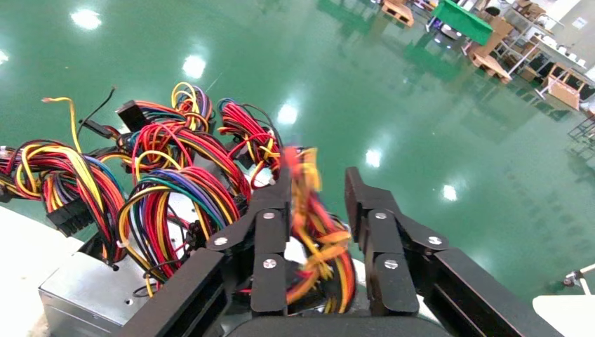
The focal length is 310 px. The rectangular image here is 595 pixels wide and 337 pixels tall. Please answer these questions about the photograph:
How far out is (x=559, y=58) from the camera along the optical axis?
365.4cm

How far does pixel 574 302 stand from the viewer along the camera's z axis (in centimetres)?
65.8

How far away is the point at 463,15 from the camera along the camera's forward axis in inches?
121.90

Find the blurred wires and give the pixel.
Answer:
(309, 232)
